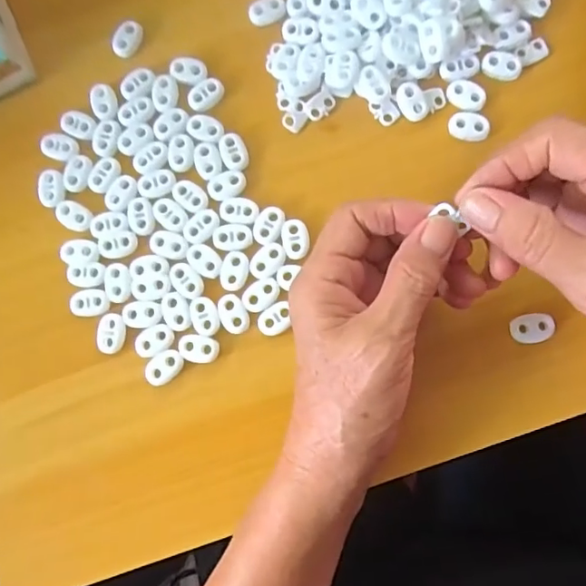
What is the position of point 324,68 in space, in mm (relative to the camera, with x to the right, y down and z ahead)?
(18, -128, 309)

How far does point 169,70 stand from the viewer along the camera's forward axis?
32.2 centimetres

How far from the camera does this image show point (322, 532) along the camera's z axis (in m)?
0.249

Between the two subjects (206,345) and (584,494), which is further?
(584,494)

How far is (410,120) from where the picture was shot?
0.312 m

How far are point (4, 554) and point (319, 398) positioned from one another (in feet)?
0.684

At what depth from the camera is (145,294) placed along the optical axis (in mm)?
308

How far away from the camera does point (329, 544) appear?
10.21 inches

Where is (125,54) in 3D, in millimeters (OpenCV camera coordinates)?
(-101, -144, 328)

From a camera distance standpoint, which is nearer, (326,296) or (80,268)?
(326,296)

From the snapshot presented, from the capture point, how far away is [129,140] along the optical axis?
12.56 inches

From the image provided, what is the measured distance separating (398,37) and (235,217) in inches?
5.30

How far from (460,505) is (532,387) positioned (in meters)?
0.188

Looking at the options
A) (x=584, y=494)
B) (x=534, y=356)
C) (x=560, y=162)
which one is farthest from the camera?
(x=584, y=494)

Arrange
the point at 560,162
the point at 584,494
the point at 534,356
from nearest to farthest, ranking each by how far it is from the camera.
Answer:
1. the point at 560,162
2. the point at 534,356
3. the point at 584,494

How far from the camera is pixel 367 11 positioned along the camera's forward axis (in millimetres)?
305

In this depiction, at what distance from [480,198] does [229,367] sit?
16.1cm

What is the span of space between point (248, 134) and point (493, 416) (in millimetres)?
211

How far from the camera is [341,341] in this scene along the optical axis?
0.770 feet

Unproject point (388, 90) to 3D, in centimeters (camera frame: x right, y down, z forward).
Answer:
(5.4, -11.5, 30.6)

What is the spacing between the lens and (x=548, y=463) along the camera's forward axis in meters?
0.424

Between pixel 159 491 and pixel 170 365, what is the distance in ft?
0.234

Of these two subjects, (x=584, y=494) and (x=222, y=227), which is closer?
(x=222, y=227)
